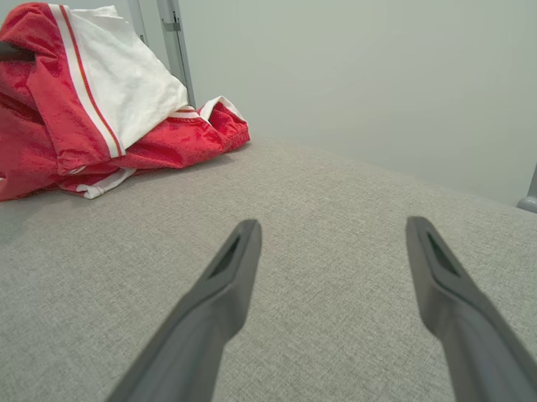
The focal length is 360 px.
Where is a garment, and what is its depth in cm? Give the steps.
Pixel: (92, 121)
Endpoints: (104, 7), (111, 188)
Span in pixels = √((111 - 104)² + (188 - 7)²) = 181 px
Physical span ≈ 20.0 cm
Depth = focal length · physical span / span in pixels = 360 · 20.0 / 181 = 39.8 cm
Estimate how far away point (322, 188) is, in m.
0.38
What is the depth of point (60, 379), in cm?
19.7
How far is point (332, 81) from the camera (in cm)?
80.6
